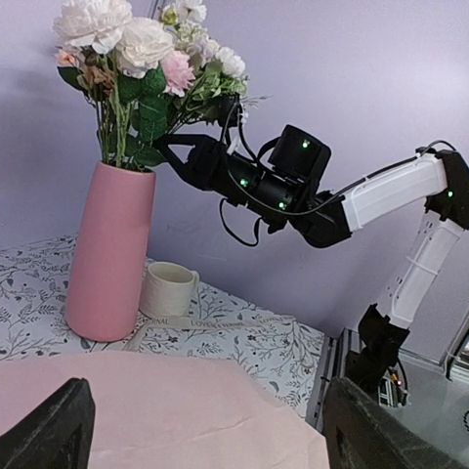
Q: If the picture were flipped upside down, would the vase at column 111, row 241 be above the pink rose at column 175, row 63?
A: yes
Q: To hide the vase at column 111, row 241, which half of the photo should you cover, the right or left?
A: left
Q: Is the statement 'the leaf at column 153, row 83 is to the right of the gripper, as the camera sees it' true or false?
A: false
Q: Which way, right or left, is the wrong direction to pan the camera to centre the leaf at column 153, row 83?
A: right
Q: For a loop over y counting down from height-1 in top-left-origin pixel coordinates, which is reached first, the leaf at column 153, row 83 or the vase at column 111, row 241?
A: the vase
